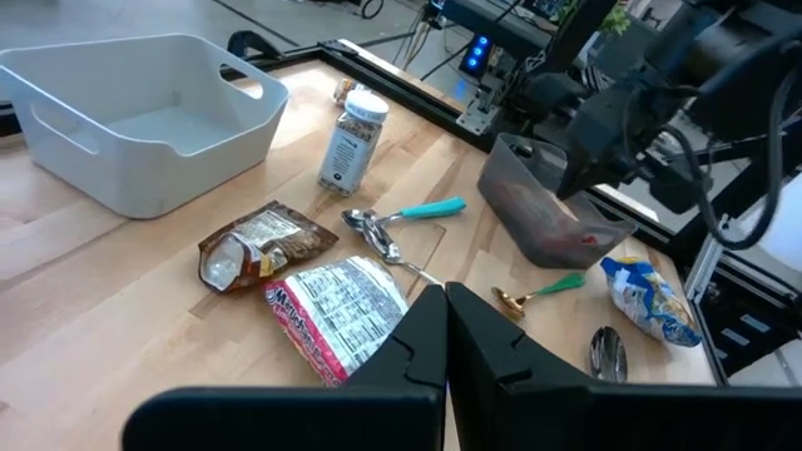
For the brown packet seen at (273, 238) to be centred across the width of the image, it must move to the right.
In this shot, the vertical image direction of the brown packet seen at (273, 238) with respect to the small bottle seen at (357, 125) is down.
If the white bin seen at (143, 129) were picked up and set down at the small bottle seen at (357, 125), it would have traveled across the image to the right.
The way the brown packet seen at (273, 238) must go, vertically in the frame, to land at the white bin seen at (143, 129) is up.
